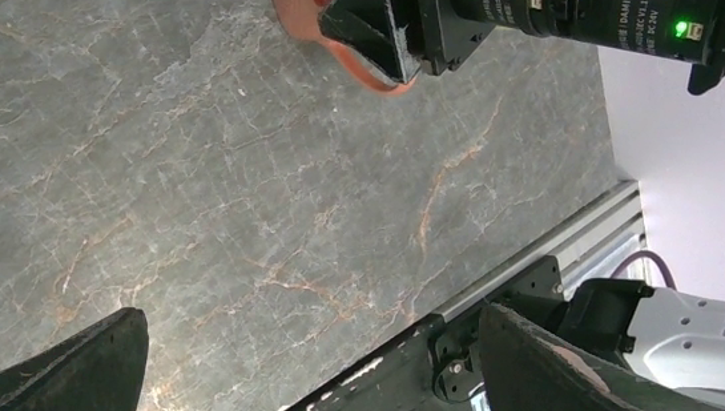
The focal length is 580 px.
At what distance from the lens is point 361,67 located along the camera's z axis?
0.430m

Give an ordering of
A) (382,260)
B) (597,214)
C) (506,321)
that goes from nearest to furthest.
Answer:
1. (506,321)
2. (382,260)
3. (597,214)

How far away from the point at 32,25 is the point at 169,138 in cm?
9.6

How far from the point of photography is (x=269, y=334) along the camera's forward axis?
15.86 inches

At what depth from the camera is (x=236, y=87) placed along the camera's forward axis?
0.387m

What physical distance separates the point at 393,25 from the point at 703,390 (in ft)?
1.119

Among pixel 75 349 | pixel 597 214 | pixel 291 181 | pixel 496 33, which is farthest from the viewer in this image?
pixel 597 214

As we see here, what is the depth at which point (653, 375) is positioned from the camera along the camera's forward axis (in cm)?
42.4

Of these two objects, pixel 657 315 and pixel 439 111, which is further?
pixel 439 111

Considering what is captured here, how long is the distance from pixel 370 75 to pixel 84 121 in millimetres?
211

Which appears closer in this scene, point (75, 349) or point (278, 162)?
point (75, 349)

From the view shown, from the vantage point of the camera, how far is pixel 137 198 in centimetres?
34.2

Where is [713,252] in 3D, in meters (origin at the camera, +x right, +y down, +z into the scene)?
(0.420, 0.057, 0.719)

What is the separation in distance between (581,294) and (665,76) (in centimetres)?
32.2

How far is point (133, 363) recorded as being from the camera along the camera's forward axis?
13.1cm

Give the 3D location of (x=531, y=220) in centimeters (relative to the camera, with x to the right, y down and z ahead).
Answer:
(17.3, 1.6, 60.9)

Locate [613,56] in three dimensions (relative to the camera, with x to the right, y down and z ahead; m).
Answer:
(0.288, -0.170, 0.698)

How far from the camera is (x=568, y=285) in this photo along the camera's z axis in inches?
25.89

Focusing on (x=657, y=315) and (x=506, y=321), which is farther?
(x=657, y=315)

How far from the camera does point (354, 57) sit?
42.3 centimetres

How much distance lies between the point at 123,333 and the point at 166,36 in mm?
275

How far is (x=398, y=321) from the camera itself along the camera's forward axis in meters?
0.487

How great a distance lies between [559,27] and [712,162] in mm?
541
